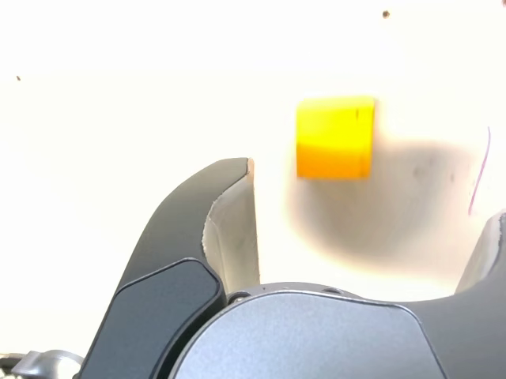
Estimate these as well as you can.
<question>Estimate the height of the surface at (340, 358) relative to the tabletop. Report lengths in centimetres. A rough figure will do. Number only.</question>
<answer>17</answer>
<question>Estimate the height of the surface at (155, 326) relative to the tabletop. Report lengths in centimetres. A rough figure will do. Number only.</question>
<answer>17</answer>
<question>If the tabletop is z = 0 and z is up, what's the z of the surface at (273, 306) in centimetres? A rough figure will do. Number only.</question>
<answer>16</answer>
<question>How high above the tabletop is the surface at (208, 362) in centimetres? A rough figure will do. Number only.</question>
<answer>17</answer>
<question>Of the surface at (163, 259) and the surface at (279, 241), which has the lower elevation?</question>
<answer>surface at (279, 241)</answer>
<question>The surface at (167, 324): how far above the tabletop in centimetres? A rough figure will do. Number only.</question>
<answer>17</answer>
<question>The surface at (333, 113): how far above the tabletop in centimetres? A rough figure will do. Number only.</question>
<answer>4</answer>
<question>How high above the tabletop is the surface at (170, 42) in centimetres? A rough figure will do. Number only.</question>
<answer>0</answer>
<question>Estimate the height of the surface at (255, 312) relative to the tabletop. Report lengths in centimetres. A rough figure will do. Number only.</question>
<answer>16</answer>
